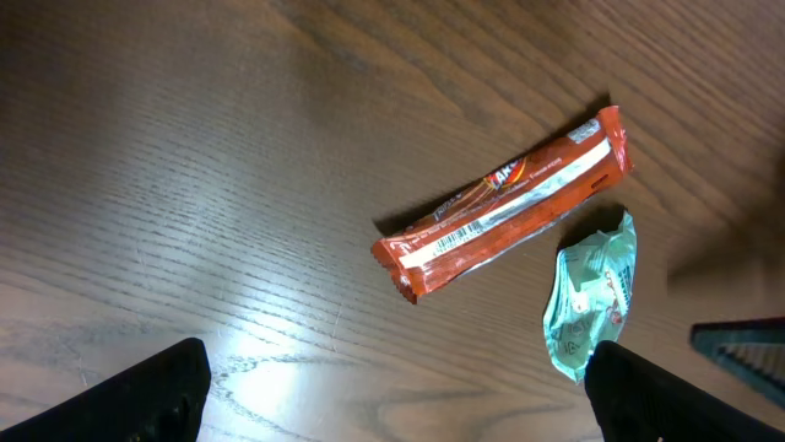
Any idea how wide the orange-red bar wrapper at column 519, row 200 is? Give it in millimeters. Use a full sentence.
The breadth of the orange-red bar wrapper at column 519, row 200 is about 46 mm.
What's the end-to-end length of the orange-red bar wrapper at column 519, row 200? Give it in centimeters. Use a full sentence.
The longest visible dimension of the orange-red bar wrapper at column 519, row 200 is 17 cm.
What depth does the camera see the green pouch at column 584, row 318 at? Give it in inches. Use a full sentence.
The distance from the camera to the green pouch at column 584, row 318 is 11 in.
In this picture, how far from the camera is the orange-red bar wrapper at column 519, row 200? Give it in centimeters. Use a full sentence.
The range from the camera to the orange-red bar wrapper at column 519, row 200 is 24 cm.
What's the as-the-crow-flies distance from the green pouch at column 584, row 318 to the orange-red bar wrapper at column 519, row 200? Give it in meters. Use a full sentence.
Measured point to point, the green pouch at column 584, row 318 and the orange-red bar wrapper at column 519, row 200 are 0.11 m apart.
